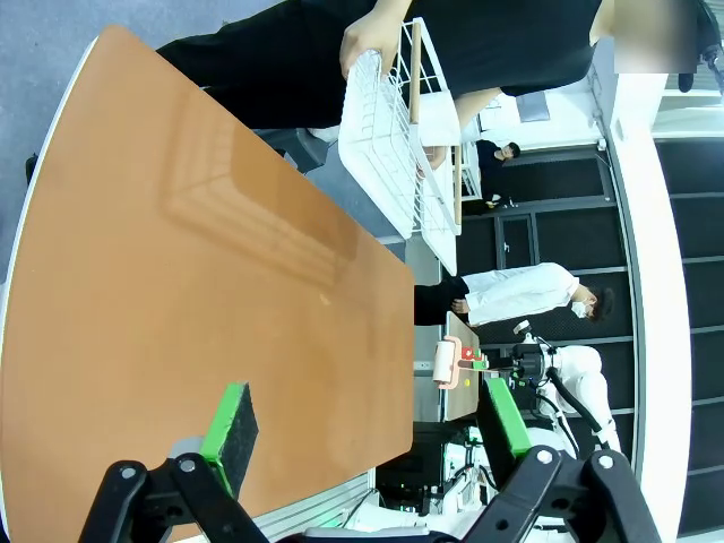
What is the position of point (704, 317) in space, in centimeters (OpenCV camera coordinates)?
(293.1, 34.0, 262.2)

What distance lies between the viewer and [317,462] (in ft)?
2.288

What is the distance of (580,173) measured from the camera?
11.394 ft

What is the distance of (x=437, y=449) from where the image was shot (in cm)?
174.0

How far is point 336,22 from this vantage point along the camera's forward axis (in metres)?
0.658

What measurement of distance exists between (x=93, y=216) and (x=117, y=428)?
212 millimetres

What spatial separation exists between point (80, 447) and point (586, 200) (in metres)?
3.994

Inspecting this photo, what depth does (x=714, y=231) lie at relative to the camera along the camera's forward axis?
271.1 centimetres

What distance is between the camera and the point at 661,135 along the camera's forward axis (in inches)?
121.84

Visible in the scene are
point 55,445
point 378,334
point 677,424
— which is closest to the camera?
point 55,445

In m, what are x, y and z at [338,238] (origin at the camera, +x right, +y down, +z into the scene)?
(-0.048, -0.082, 0.853)

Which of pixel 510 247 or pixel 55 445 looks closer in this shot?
pixel 55 445

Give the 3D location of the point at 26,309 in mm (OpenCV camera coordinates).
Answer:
(-288, 27, 268)

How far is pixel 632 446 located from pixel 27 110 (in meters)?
4.221

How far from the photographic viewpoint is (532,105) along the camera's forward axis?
11.545ft

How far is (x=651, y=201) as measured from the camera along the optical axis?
2.982 m

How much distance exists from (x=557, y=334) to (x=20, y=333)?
11.901ft

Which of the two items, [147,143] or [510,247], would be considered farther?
[510,247]

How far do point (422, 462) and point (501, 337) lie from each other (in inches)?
78.99

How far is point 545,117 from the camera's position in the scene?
3.431 m

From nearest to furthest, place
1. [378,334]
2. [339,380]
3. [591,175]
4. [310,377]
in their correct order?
[310,377]
[339,380]
[378,334]
[591,175]

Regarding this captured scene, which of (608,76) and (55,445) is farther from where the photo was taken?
(608,76)

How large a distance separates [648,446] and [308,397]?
10.682 ft
